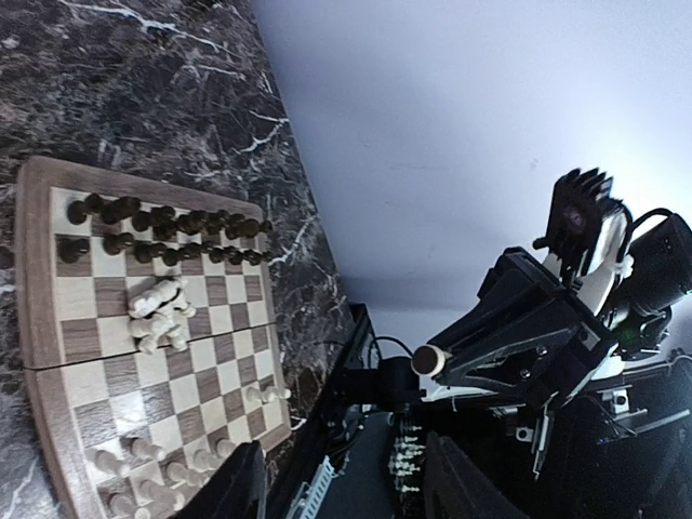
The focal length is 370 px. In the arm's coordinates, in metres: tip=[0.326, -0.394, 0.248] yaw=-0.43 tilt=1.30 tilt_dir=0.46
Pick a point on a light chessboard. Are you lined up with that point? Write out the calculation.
Light chessboard: at (102, 395)
Where the gripper would land if lowered vertically: (43, 406)
Offset right in the image ≈ 0.044 m
Offset up in the image ≈ 0.016 m
Image right, in the arm's axes = (cos(yaw), sin(yaw)) = (cos(-0.43), sin(-0.43)) = (0.909, -0.417)
Image up, in the arm's axes = (-sin(yaw), cos(yaw)) = (0.417, 0.909)
Move = offset right · image right + offset up · image up = 0.044 · (0.909, -0.417) + 0.016 · (0.417, 0.909) = (0.047, -0.004) m
New position = tip + move = (0.326, -0.394) + (0.047, -0.004) = (0.373, -0.398) m
Length of the move = √(0.047² + (-0.004)²) = 0.047 m
Lined up (within 0.02 m)? 0.047 ≥ 0.02, so no
